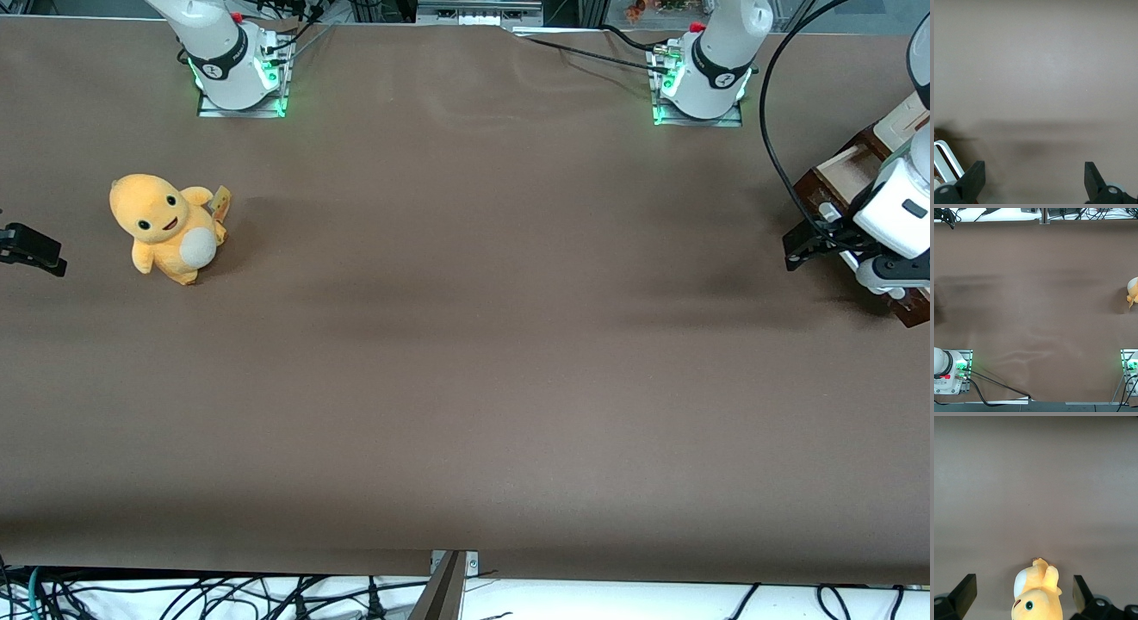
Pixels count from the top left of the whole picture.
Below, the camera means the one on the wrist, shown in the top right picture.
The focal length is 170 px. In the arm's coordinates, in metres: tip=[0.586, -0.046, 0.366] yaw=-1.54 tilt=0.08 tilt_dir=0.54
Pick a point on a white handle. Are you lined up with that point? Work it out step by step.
White handle: at (942, 160)
Going straight down, the gripper lands at: (1046, 107)
Offset right in the image ≈ -0.237 m
Offset up in the image ≈ -0.105 m
Image right, in the arm's axes = (cos(yaw), sin(yaw)) = (cos(-1.54), sin(-1.54)) = (0.031, -1.000)
Image up, in the arm's axes = (-sin(yaw), cos(yaw)) = (1.000, 0.031)
Move = offset right × image right + offset up × image up = -0.237 × (0.031, -1.000) + (-0.105) × (1.000, 0.031) = (-0.112, 0.234) m
New position = tip + move = (0.586, -0.046) + (-0.112, 0.234) = (0.474, 0.188) m
Length of the move = √((-0.112)² + 0.234²) = 0.259 m
Lined up (within 0.02 m)? 0.259 ≥ 0.02, so no
